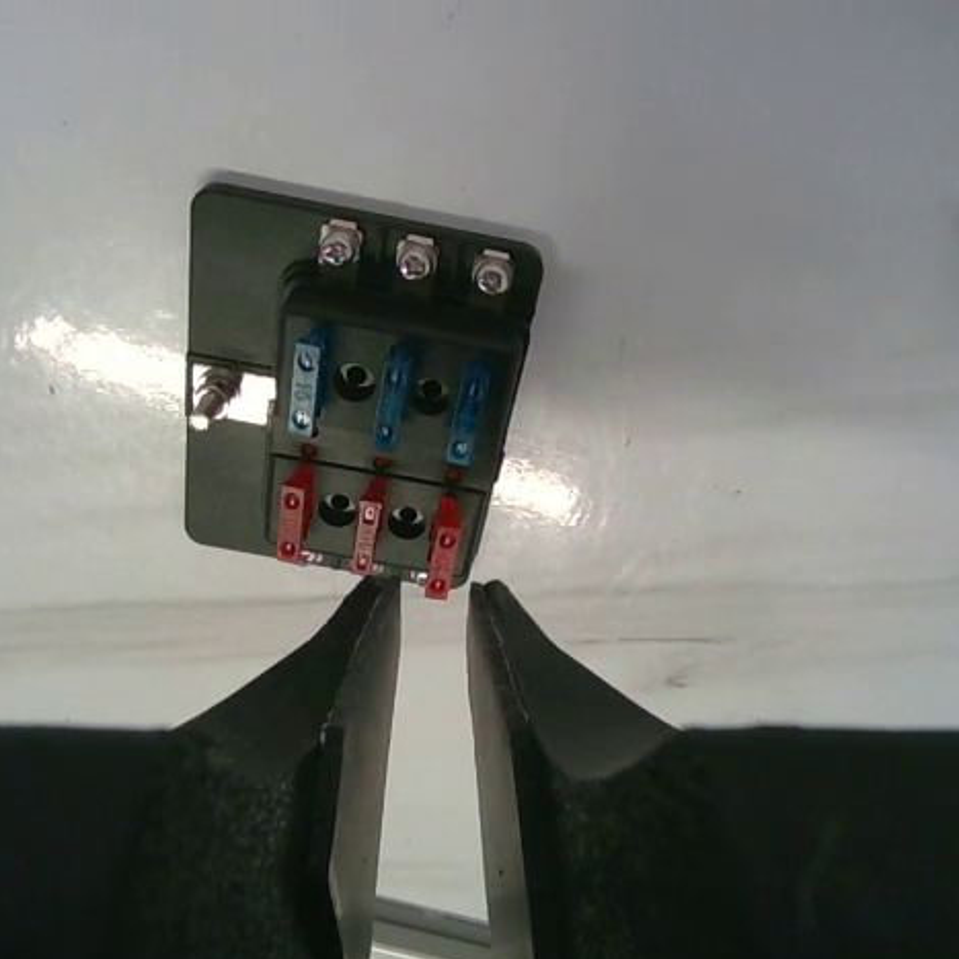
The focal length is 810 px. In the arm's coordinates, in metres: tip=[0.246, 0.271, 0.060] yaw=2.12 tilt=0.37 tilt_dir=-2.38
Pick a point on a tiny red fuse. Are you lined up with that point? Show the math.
Tiny red fuse: pixel (448, 528)
Spot straight below the gripper: (429, 532)
Offset right in the picture ≈ 0.004 m
Offset up in the picture ≈ 0.002 m
Picture right, in the arm's axes = (cos(yaw), sin(yaw)) = (cos(2.12), sin(2.12)) = (-0.522, 0.853)
Picture up, in the arm's axes = (-sin(yaw), cos(yaw)) = (-0.853, -0.522)
Move = offset right · picture right + offset up · picture up = 0.004 · (-0.522, 0.853) + 0.002 · (-0.853, -0.522) = (-0.004, 0.002) m
New position = tip + move = (0.246, 0.271) + (-0.004, 0.002) = (0.242, 0.273) m
Distance to move = √((-0.004)² + 0.002²) = 0.004 m
Lined up (within 0.02 m)? 0.004 < 0.02, so yes
